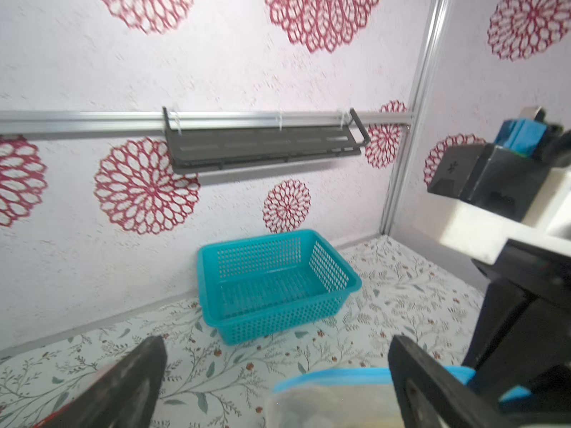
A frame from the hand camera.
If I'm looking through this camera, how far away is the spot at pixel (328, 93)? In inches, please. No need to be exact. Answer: approximately 26 inches
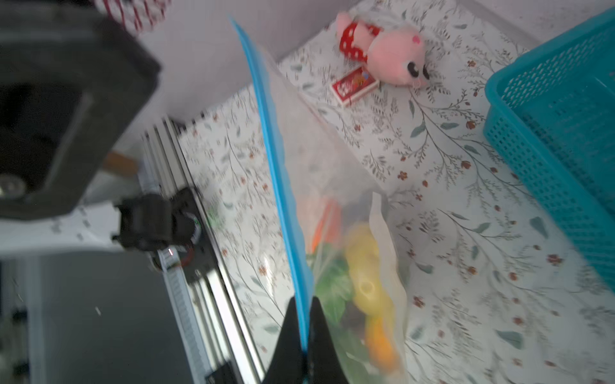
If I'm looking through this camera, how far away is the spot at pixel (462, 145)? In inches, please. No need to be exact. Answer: approximately 15 inches
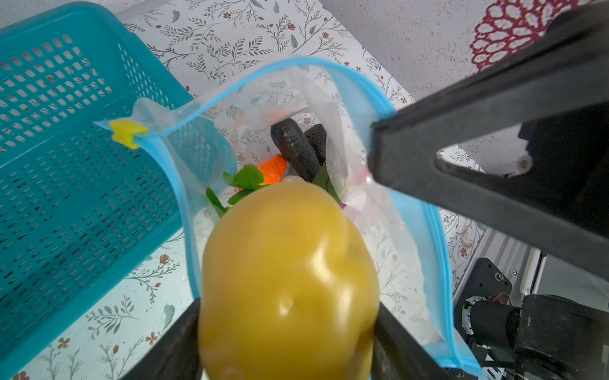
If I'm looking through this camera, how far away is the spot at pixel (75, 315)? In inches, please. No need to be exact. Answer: approximately 7 inches
